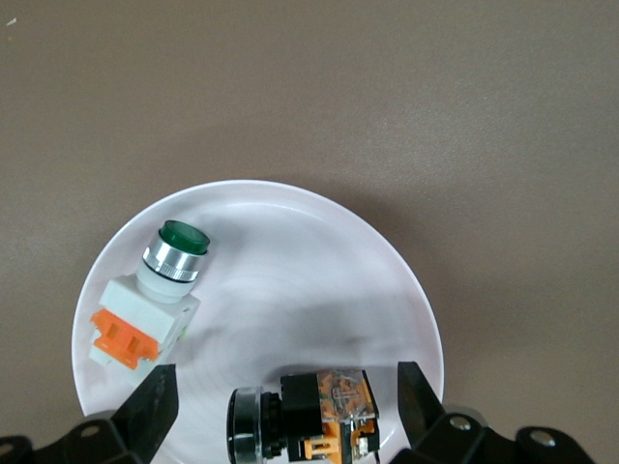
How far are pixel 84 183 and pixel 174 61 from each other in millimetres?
81

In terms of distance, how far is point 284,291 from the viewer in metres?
0.19

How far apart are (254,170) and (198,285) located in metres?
0.07

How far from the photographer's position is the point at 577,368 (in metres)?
0.18

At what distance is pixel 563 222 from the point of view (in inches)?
6.88

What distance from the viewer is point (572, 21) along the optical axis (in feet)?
0.54

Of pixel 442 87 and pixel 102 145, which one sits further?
pixel 102 145

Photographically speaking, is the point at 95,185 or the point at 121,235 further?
the point at 95,185

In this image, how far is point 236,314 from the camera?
197mm

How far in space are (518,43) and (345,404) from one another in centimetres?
18.1

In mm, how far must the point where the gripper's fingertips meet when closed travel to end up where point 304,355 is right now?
33

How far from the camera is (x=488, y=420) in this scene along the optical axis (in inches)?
7.44

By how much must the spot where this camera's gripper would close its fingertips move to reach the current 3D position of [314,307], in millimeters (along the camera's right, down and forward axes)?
(12, -22, 28)

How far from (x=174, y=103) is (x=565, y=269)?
8.20 inches

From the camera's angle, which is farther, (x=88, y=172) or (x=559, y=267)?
(x=88, y=172)

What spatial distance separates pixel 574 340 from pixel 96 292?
0.775ft

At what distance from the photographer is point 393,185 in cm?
18.2

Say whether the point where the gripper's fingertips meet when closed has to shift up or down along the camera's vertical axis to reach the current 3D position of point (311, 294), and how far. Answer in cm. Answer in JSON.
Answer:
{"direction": "up", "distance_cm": 2.9}

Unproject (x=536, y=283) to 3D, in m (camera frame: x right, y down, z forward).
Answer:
(0.108, 0.024, 0.179)

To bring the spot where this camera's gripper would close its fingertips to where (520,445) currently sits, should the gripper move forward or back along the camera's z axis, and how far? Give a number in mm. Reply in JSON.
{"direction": "back", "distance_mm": 69}

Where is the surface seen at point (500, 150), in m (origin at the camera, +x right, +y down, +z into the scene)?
(0.089, -0.039, 0.174)

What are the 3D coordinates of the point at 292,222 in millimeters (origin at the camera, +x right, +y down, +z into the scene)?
(-9, -5, 183)

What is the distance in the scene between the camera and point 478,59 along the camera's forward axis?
171mm

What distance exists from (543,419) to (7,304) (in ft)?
0.97

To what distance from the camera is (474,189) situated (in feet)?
0.58
